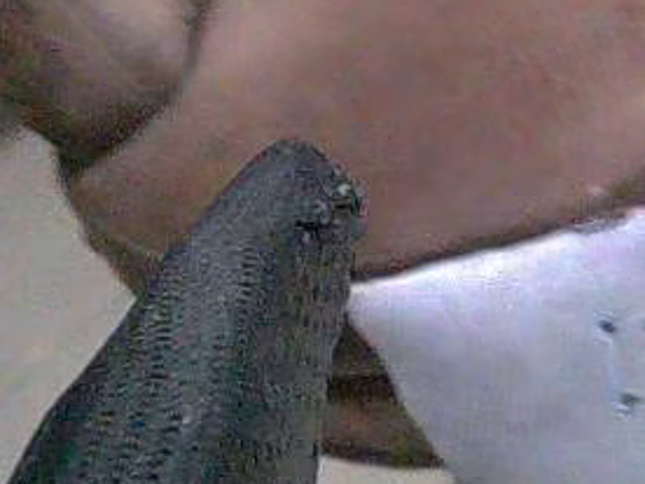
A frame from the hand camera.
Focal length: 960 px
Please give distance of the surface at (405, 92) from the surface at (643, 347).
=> 25.2 centimetres
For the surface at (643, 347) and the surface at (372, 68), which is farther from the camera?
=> The surface at (372, 68)
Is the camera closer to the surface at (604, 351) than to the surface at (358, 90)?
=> Yes
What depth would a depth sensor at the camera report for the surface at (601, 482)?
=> 61.7 centimetres
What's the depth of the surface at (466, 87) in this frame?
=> 68.1 centimetres
